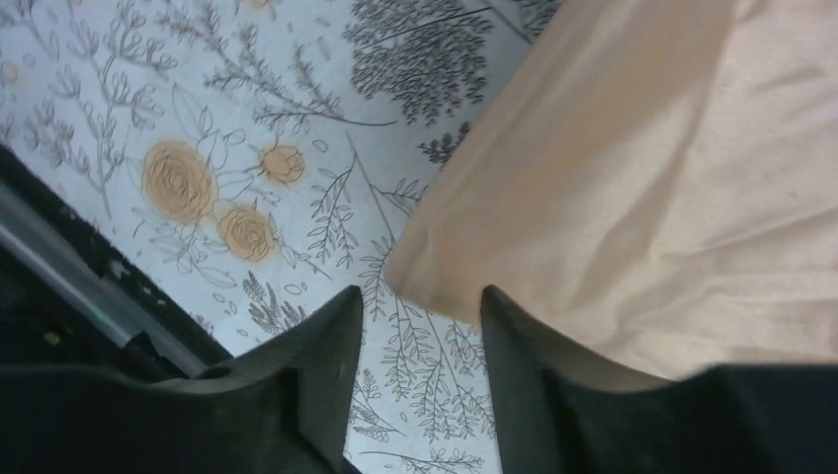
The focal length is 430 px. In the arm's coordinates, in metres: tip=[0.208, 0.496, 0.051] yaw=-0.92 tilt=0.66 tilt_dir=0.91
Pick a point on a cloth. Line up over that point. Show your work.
Cloth: at (632, 193)
Spot straight below the gripper: (435, 269)
Offset right in the image ≈ 0.074 m
Offset up in the image ≈ 0.033 m
Image right, in the arm's axes = (cos(yaw), sin(yaw)) = (cos(-0.92), sin(-0.92)) = (0.606, -0.796)
Image up, in the arm's axes = (-sin(yaw), cos(yaw)) = (0.796, 0.606)
Move = offset right × image right + offset up × image up = 0.074 × (0.606, -0.796) + 0.033 × (0.796, 0.606) = (0.071, -0.039) m
Target = tip + move = (0.208, 0.496) + (0.071, -0.039) = (0.279, 0.457) m
Length of the move = √(0.071² + (-0.039)²) = 0.081 m
Lined up to begin with (within 0.02 m)? 0.081 ≥ 0.02, so no
